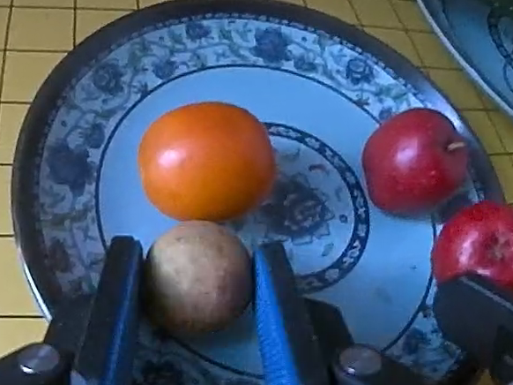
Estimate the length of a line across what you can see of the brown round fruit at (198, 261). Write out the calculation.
True size ~ 2.5 cm
Endpoints: (198, 221), (198, 333)
Size in the image = 333 - 221 = 112 px
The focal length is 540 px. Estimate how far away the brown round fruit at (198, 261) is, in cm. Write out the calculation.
Depth = focal length * true size / size in the image = 540 * 2.5 / 112 = 12.1 cm
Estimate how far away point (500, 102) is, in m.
0.180
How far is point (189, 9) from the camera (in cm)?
18.1
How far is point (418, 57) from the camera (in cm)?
21.6
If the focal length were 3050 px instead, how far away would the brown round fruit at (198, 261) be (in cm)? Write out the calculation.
Depth = focal length * true size / size in the image = 3050 * 2.5 / 112 = 68.1 cm
